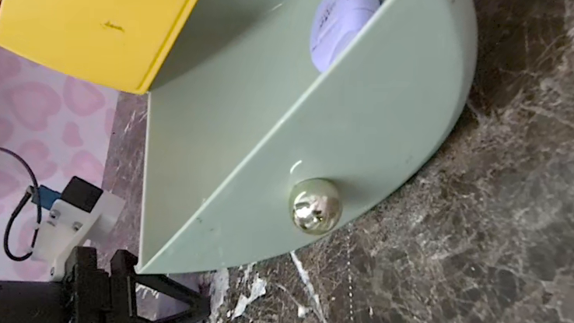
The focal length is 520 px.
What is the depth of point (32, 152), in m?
0.80
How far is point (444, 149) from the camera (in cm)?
24.6
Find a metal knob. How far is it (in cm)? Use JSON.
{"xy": [313, 194], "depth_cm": 21.4}
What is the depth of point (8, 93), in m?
0.80
